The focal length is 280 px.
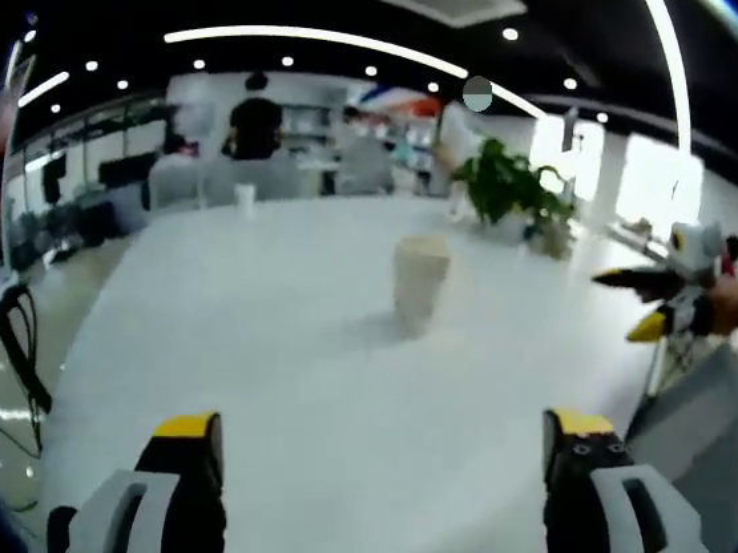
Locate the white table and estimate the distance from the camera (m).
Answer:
[267, 367], 0.279 m

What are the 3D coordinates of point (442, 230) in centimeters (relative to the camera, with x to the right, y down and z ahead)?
(22.3, -14.2, 84.3)

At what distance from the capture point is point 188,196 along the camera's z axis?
1.668 meters

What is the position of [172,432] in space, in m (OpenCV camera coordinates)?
(-0.074, 0.057, 0.075)

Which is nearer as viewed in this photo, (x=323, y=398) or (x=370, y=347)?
(x=323, y=398)

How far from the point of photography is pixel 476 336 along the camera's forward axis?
0.359 m

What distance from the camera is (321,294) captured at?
0.430 meters

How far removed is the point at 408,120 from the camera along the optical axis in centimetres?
539.2

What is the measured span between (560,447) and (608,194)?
19.116 feet

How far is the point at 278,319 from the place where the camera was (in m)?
0.360

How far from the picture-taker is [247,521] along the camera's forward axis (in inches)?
5.08

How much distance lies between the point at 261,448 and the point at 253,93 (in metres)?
2.563

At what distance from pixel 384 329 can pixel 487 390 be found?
0.151m

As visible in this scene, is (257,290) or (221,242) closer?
(257,290)

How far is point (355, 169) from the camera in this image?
2.524m

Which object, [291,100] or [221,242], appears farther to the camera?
[291,100]

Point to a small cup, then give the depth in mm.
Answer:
(245,201), 860 mm

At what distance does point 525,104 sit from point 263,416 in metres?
6.348

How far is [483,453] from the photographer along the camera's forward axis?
0.198 meters
